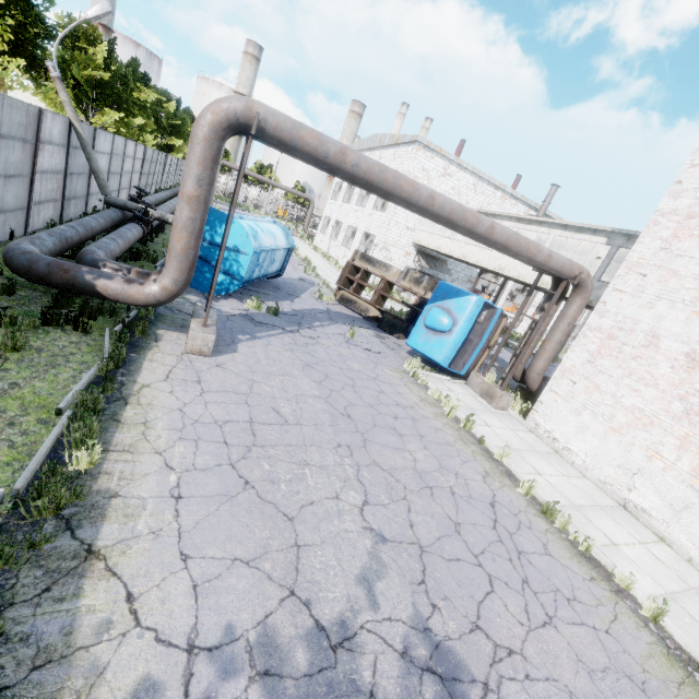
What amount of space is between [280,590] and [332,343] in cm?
889

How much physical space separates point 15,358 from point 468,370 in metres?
12.9

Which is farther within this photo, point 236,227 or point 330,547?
point 236,227

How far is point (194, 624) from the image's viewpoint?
11.0 ft

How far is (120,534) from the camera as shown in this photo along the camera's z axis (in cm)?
385

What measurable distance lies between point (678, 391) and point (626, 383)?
113 cm

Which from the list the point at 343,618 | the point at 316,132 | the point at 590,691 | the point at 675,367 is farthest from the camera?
the point at 675,367

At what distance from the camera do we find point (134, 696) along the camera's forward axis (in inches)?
109

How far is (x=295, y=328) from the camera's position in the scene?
12352mm

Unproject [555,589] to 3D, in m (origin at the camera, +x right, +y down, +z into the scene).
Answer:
(3.23, 3.76, 5.48)

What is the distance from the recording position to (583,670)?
14.4 feet

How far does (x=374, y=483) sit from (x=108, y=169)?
67.4 feet

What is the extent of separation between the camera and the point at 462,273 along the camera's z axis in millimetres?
31578

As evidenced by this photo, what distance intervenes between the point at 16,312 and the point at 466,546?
949 centimetres

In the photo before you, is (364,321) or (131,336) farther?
(364,321)

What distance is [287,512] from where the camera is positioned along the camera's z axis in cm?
495

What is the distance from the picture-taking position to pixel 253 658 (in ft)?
10.8

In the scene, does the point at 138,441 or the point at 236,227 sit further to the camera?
the point at 236,227

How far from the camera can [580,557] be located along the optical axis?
644 cm

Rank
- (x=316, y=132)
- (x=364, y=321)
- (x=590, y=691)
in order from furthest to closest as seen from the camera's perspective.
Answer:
(x=364, y=321) → (x=316, y=132) → (x=590, y=691)

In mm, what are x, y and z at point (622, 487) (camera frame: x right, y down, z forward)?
(7157, 3629, 9180)

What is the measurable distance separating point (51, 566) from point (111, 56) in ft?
96.6

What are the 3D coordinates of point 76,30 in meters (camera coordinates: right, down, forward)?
(-15.24, -17.87, 19.55)
